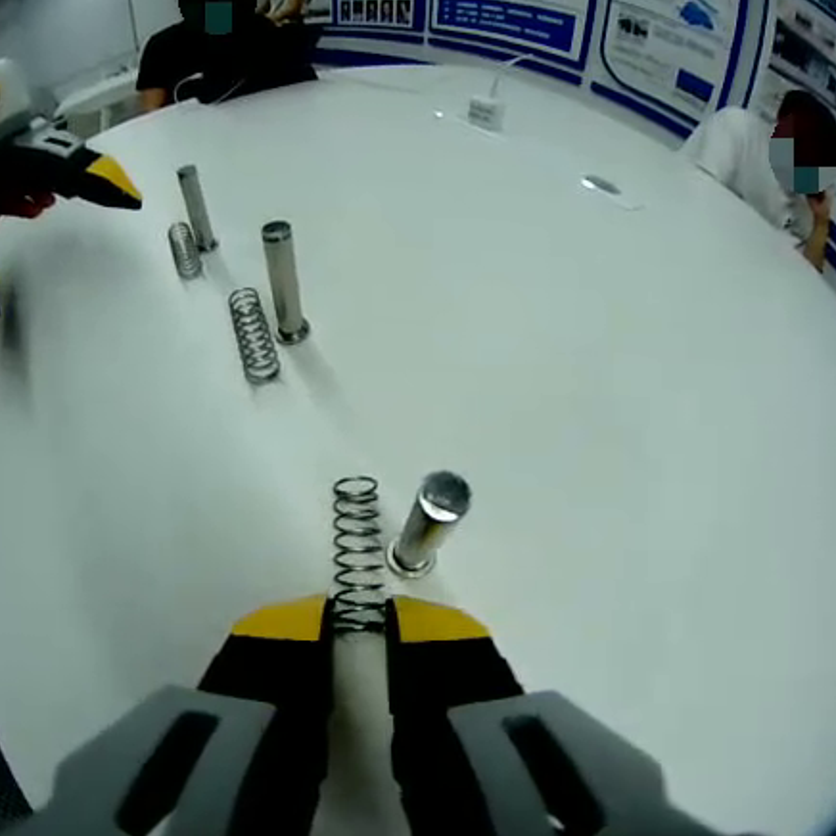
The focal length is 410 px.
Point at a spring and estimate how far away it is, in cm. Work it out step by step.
Position in the image: (357, 501)
Edges: (334, 555), (382, 553)
Size in the image = √((382 − 334)² + (555 − 553)²) = 48 px
Physical size ≈ 1.6 cm
Depth = focal length × physical size ÷ size in the image = 410 × 1.6 ÷ 48 = 13.7 cm
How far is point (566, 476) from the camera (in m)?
0.145
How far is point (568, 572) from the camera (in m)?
0.124
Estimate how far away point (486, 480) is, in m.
0.145
